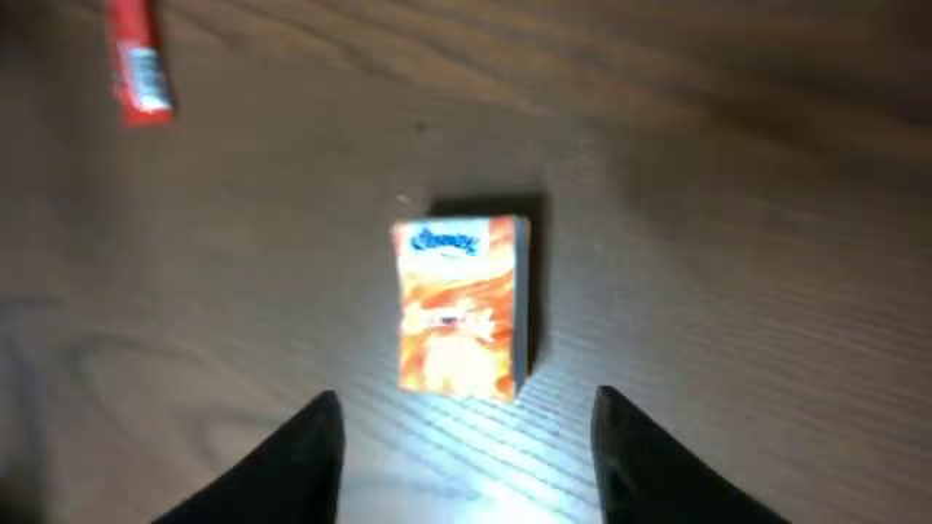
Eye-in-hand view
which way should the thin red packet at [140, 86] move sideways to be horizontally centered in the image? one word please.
right
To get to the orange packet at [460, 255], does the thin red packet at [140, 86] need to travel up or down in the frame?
down
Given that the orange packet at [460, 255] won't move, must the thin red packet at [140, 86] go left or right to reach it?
right
